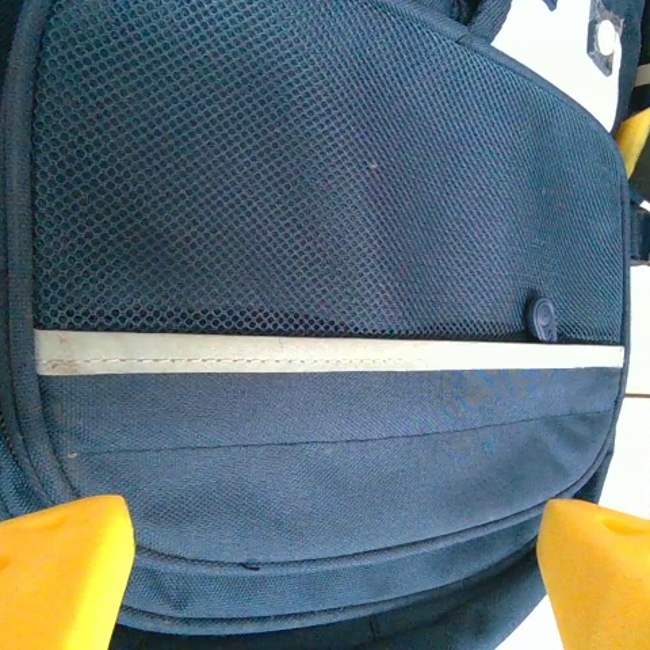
Input: If we only count the gripper's forward direction, how far is the large dark navy fabric backpack at 233,249 from the fingertips?
A: 6 centimetres
B: 4 centimetres
C: 9 centimetres
Output: A
Input: What left-right and up-down translation of the end effector aligns it with the large dark navy fabric backpack at 233,249, leaving depth alone?
A: left 3 centimetres, up 3 centimetres
B: left 3 centimetres, down 3 centimetres
C: right 3 centimetres, down 3 centimetres
D: right 3 centimetres, up 3 centimetres
Output: A
